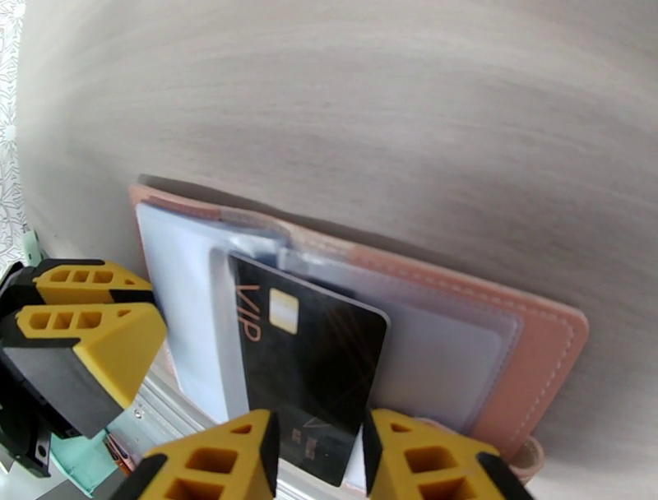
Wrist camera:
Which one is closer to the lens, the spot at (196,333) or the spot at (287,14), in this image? the spot at (287,14)
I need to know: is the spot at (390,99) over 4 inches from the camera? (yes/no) no
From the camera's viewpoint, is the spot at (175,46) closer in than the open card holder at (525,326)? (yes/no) no
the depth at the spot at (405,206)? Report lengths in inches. 2.9 inches
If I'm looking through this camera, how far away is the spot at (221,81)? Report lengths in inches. 3.4 inches
